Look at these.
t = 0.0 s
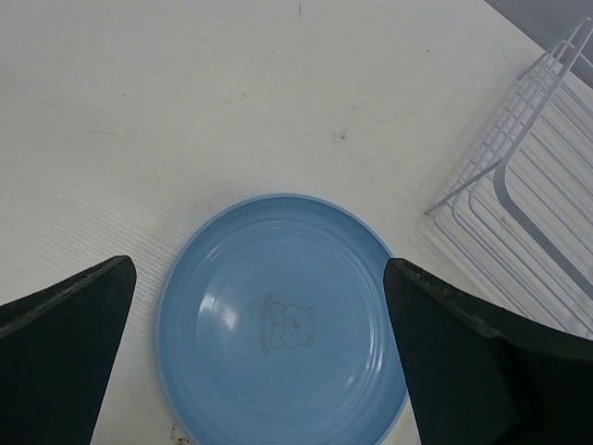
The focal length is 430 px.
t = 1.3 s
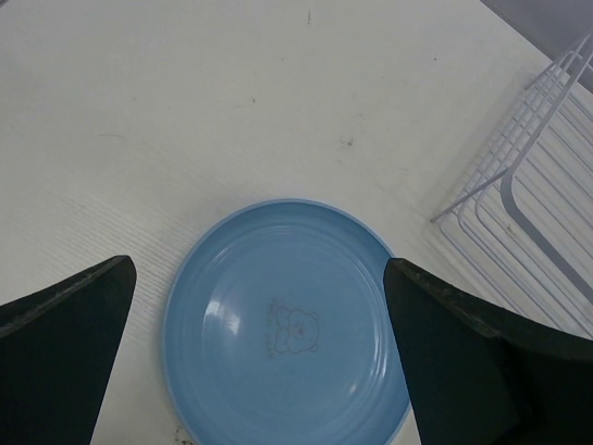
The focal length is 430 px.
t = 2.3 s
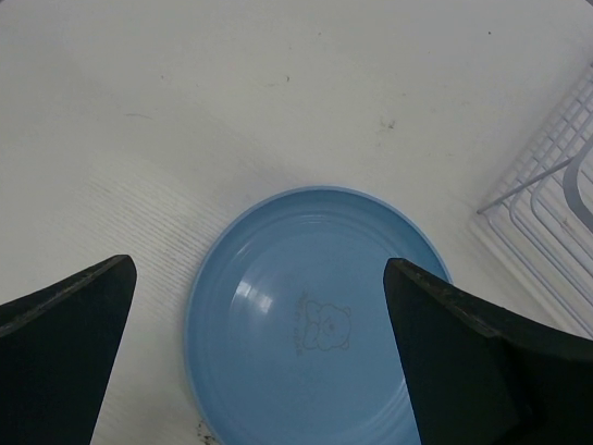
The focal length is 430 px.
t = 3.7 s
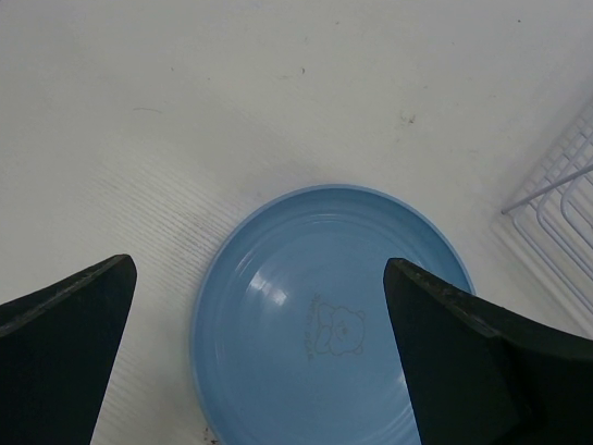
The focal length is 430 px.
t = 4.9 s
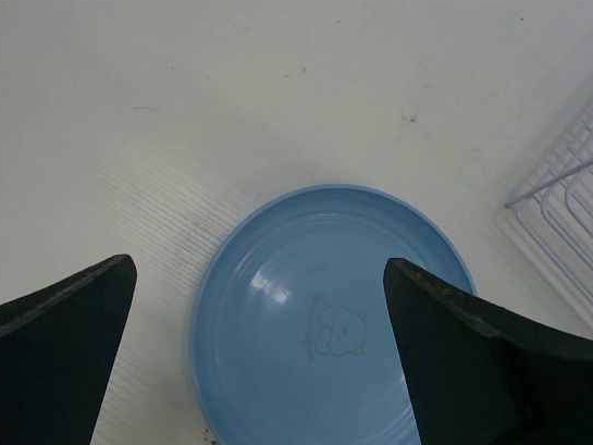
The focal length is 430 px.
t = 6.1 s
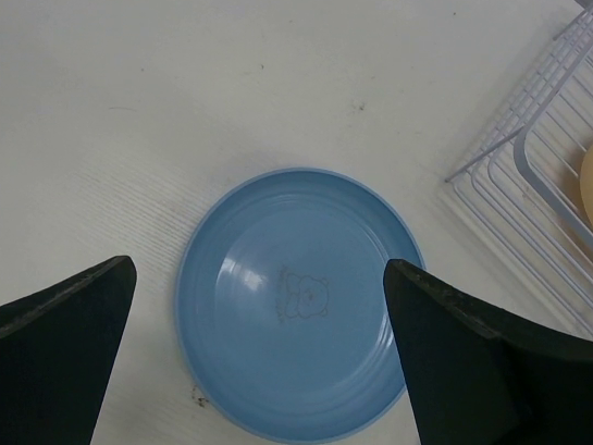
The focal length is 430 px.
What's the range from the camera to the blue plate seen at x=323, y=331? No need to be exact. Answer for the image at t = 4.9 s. ~0.29 meters
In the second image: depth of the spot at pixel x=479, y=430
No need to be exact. ~0.08 meters
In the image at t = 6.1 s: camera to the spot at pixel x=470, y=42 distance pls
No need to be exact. ~0.44 meters
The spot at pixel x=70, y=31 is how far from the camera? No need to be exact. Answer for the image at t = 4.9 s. ~0.28 meters
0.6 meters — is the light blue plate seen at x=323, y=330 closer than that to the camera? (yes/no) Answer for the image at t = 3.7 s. yes
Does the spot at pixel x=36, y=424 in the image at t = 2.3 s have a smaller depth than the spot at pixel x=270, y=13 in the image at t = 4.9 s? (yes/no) yes
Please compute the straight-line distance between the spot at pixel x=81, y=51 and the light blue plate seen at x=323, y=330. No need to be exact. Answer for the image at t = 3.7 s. ~0.25 meters
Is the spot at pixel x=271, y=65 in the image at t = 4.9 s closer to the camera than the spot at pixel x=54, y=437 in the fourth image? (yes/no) no
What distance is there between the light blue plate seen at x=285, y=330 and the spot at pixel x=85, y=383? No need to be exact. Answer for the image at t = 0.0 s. ~0.21 meters
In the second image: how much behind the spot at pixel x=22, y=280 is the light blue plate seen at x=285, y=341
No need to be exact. ~0.05 meters
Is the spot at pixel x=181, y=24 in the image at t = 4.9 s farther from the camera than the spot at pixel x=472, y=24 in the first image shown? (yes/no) no
